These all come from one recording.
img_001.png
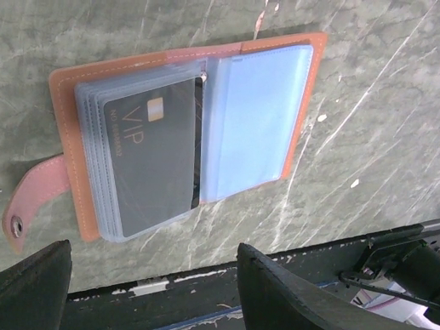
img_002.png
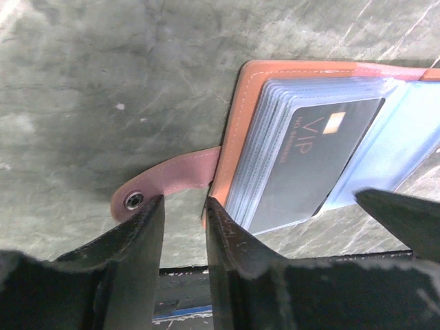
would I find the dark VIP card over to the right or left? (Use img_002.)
right
